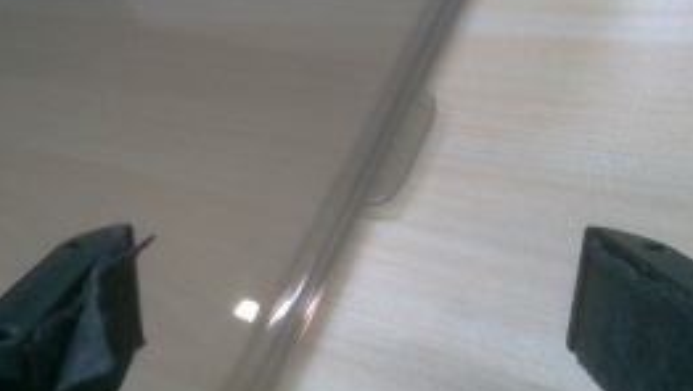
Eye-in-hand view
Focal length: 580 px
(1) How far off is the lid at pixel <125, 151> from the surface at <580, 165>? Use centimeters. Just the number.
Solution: 15.9
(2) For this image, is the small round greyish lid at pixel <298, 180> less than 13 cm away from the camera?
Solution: No small round greyish lid visible
